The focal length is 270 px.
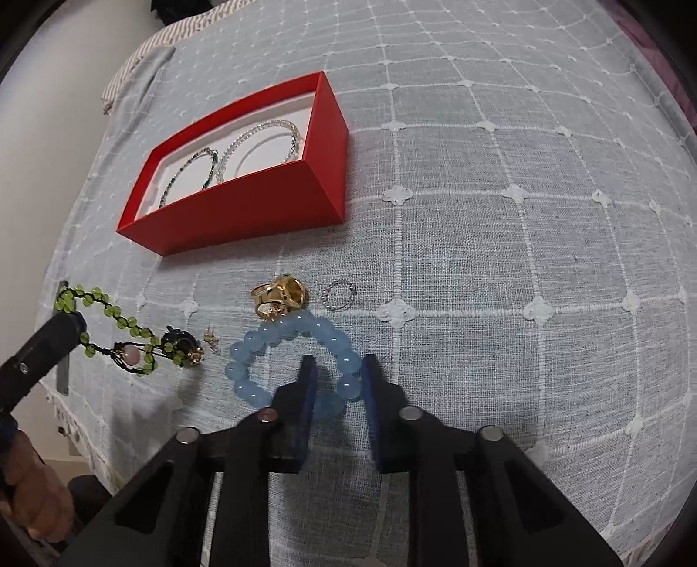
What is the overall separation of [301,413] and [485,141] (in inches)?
7.54

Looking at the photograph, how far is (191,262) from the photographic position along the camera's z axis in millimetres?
187

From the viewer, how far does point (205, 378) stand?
148 millimetres

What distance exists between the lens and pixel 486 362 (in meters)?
0.105

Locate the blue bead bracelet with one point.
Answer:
(288, 349)

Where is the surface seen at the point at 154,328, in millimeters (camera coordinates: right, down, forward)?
(-150, 28, 177)

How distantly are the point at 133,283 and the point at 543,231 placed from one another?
331mm

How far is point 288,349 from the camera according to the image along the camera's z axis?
13.8cm

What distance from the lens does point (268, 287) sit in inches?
5.80

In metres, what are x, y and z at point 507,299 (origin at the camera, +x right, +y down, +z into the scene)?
(0.079, 0.003, 0.110)

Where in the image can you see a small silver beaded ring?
(340, 294)

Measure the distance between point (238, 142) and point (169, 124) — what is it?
37.6 cm

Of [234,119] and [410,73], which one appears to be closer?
[234,119]

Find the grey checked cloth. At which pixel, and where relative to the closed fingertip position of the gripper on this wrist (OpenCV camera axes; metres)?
(479,261), offset (0.068, -0.053, -0.009)

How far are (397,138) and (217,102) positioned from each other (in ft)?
1.054

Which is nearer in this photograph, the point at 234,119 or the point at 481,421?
the point at 481,421

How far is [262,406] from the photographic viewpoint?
0.428 feet

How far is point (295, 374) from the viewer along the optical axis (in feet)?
0.432

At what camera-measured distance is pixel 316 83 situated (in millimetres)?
137

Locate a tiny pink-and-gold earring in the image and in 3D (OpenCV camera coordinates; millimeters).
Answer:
(212, 340), at (-82, 30, 156)

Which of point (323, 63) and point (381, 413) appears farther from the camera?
point (323, 63)
